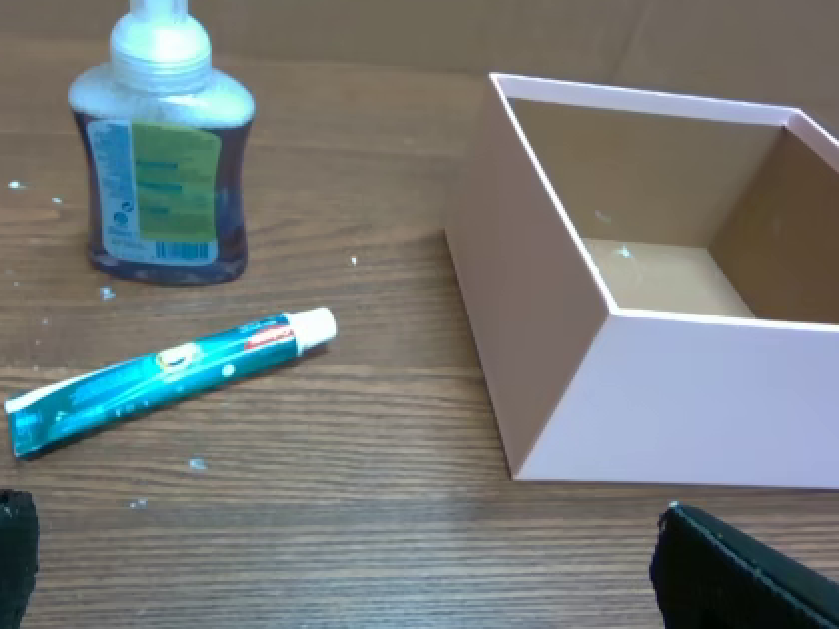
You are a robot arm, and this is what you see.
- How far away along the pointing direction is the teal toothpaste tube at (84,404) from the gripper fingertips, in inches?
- 5.9 inches in the pointing direction.
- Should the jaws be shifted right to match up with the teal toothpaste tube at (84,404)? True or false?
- false
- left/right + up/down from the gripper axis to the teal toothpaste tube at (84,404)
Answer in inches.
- You'd move 4.1 inches left and 3.3 inches down.
